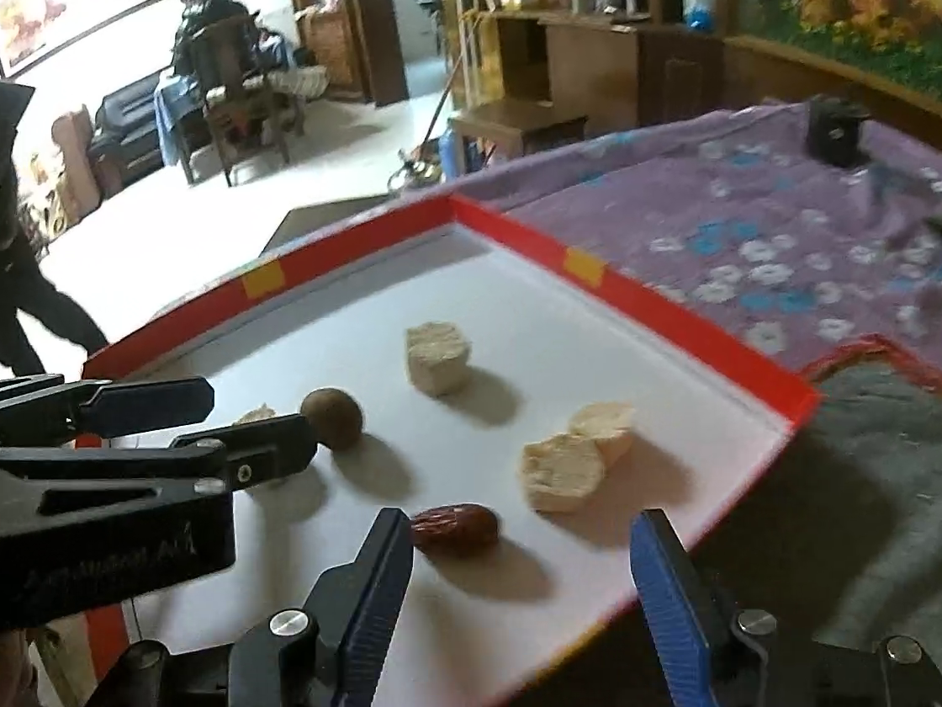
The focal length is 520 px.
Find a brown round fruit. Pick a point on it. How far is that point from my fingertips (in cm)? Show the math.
Where the fingertips would meet: pixel (518, 534), depth ≈ 12.9 cm
Brown round fruit: pixel (333, 414), depth ≈ 18.8 cm
Ahead = object depth − fingertip depth = 18.8 − 12.9 = 5.9 cm
Right of the fingertips ≈ -6.9 cm
Down from the fingertips ≈ -2.8 cm
Total distance = √(ahead² + right² + down²) = √(5.9² + (-6.9)² + (-2.8)²) = 9.5 cm
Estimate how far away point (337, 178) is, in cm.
237.3
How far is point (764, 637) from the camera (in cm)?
6.7
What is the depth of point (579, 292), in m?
0.267
